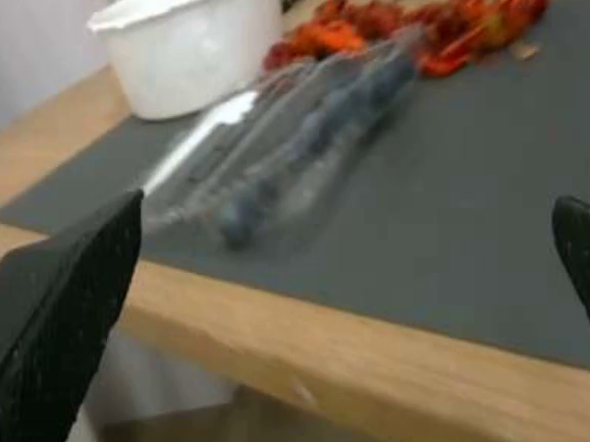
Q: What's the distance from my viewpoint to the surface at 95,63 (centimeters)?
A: I'd estimate 100.0 cm.
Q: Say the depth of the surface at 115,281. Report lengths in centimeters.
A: The surface at 115,281 sits about 10.5 cm away.
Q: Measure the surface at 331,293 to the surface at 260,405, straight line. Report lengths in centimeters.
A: Roughly 117.7 cm.
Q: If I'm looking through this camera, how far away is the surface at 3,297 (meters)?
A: The depth is 0.082 m.
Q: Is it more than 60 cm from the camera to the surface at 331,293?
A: Nope.
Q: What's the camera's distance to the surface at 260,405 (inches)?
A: 54.0 in, roughly.
